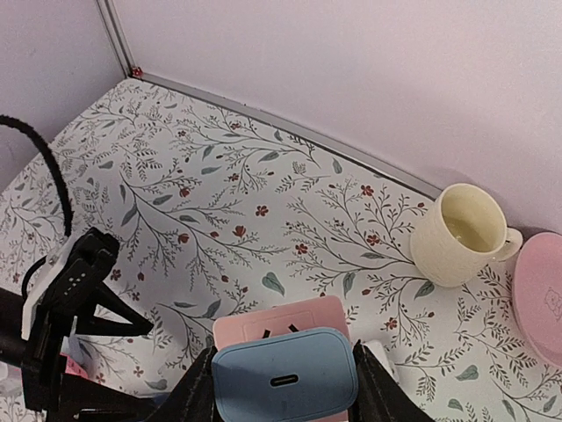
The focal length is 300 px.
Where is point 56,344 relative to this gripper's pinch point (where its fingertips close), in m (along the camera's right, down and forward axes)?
(-0.169, 0.048, 0.069)

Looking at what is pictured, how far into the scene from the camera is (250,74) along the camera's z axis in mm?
469

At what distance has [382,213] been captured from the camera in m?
0.38

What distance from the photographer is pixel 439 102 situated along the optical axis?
321mm

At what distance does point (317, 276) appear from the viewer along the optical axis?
33.7cm

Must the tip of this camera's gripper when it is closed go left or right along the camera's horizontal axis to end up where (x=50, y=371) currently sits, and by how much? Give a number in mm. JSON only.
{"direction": "left", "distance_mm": 163}

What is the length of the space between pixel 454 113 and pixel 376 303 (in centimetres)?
25.0

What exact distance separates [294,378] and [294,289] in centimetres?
25.6

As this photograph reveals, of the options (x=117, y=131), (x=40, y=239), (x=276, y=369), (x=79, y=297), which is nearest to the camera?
(x=276, y=369)

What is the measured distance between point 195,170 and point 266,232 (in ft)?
0.50

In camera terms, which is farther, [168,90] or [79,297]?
[168,90]

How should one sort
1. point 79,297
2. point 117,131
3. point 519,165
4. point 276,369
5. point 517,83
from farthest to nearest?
point 117,131 > point 519,165 > point 517,83 > point 79,297 > point 276,369

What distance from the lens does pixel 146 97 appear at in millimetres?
550

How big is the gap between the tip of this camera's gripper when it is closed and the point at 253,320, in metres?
0.03

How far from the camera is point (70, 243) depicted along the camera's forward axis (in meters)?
0.15

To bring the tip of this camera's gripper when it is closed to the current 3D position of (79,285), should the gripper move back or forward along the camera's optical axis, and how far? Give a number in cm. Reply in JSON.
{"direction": "forward", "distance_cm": 5.3}

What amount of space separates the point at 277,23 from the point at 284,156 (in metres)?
0.20

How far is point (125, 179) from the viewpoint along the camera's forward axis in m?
0.43

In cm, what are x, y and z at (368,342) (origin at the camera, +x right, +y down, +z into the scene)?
(8.6, 13.4, 27.2)

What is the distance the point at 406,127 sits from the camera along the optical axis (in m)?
0.38

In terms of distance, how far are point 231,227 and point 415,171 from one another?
0.28 meters

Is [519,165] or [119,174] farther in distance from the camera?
[119,174]

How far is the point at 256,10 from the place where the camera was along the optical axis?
0.36 meters

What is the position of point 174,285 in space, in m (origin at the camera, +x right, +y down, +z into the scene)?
(-0.130, 0.091, 0.335)

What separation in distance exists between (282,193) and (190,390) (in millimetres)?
343

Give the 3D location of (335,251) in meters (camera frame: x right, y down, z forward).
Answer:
(0.063, 0.052, 0.353)

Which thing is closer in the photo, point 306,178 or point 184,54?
point 306,178
